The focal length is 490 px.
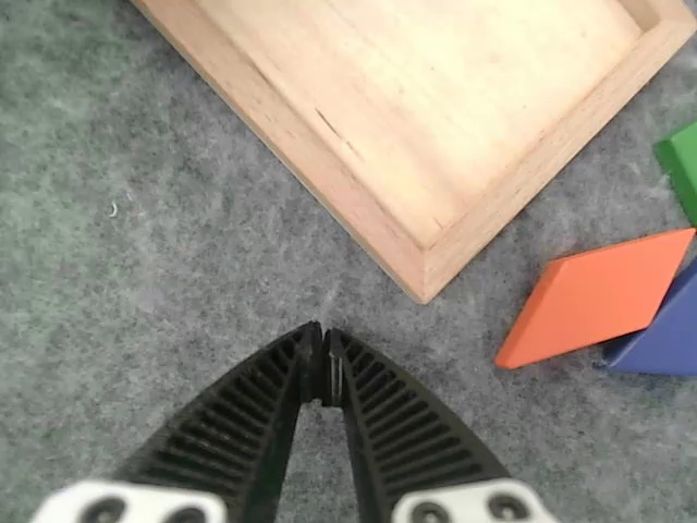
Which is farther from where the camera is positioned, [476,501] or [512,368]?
[512,368]

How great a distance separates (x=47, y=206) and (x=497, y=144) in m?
0.125

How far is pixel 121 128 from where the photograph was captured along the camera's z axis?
132 millimetres

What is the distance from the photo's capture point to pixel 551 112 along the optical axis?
15.0 centimetres

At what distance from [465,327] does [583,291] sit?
35mm

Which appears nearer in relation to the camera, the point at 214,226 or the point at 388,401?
the point at 388,401

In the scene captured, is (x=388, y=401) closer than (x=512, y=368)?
Yes

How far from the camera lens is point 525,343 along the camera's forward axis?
0.457ft

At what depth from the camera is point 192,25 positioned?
0.128 m

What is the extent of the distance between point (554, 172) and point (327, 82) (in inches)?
2.73

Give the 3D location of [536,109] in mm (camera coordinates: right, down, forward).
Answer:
(58, -44, 149)

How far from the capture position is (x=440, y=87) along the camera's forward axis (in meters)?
0.145

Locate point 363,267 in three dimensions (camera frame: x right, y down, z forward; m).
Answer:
(0.006, 0.003, 0.140)

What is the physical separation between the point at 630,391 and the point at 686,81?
0.102 m

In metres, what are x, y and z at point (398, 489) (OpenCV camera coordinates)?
(0.009, 0.037, 0.079)

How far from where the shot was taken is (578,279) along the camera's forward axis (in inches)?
5.62

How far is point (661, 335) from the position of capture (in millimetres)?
149

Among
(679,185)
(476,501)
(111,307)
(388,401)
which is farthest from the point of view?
(679,185)

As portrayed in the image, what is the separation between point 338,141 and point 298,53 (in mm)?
27

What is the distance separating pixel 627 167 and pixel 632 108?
0.76 inches

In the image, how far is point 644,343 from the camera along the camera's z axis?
14.8cm

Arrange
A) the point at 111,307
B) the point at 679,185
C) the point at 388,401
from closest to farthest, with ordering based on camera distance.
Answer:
the point at 388,401 < the point at 111,307 < the point at 679,185

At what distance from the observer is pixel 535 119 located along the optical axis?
14.9 centimetres
